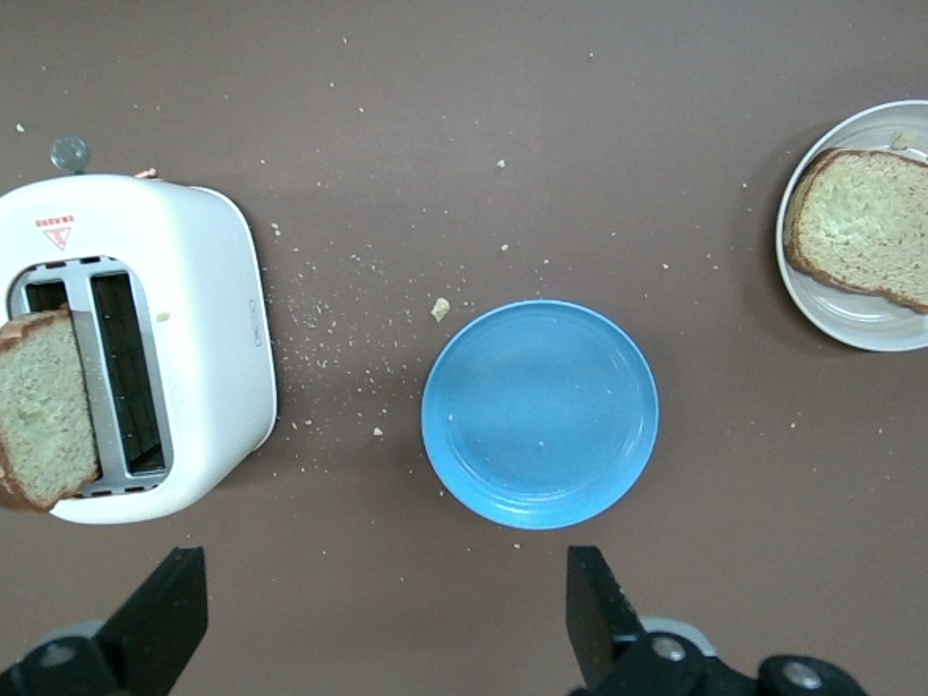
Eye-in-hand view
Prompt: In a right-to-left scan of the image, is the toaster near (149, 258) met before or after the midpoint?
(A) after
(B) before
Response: A

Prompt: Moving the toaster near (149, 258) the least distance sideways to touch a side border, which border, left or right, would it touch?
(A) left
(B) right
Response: A

